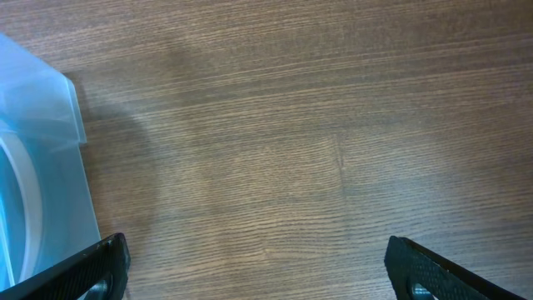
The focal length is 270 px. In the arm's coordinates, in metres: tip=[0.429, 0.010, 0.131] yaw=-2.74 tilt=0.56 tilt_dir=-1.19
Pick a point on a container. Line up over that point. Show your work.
Container: at (50, 142)
Where the gripper would land: (262, 210)
Gap right in the picture ≈ -0.162 m
Gap up in the picture ≈ 0.054 m
Picture right, in the arm's axes = (cos(yaw), sin(yaw)) = (cos(-2.74), sin(-2.74)) = (-0.920, -0.391)
Picture up, in the arm's axes = (-sin(yaw), cos(yaw)) = (0.391, -0.920)
Move = gap right × picture right + gap up × picture up = -0.162 × (-0.920, -0.391) + 0.054 × (0.391, -0.920) = (0.170, 0.014) m
Target = tip + move = (0.429, 0.010) + (0.170, 0.014) = (0.599, 0.024) m
Distance to move = √(0.170² + 0.014²) = 0.171 m
Lined up already (within 0.02 m)? 0.171 ≥ 0.02, so no
